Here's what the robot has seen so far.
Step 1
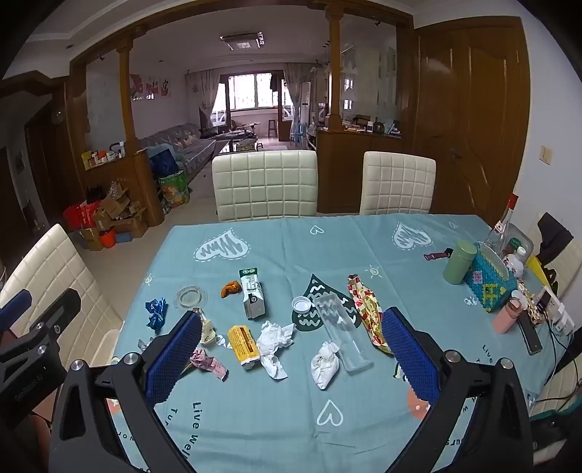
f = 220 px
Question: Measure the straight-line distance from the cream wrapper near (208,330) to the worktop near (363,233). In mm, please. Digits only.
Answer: 531

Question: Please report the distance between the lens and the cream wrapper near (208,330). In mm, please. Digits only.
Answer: 393

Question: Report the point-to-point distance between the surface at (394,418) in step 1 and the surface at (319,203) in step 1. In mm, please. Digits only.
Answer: 2137

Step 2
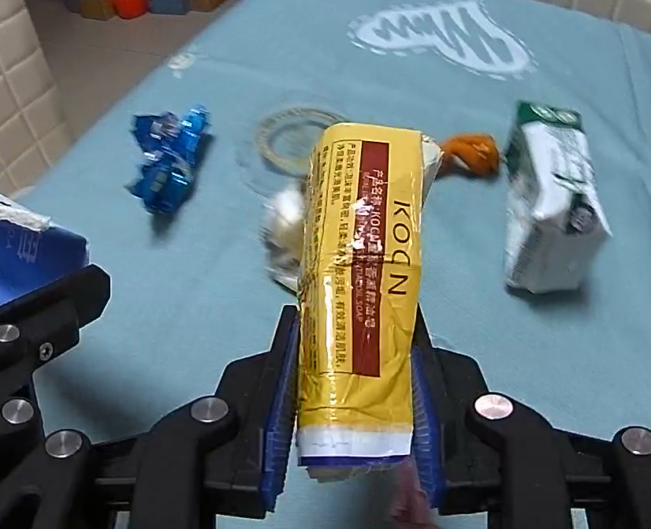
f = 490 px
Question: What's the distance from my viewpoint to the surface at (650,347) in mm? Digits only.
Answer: 212

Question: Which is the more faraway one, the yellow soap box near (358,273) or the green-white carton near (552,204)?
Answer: green-white carton

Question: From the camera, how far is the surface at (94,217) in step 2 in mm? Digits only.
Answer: 277

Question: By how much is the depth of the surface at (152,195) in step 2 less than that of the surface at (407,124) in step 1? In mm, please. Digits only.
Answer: 1530

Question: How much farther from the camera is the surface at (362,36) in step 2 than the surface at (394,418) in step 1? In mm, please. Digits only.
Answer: 129

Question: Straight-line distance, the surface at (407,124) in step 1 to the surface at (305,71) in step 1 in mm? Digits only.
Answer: 4224

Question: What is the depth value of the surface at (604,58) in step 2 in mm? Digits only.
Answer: 370

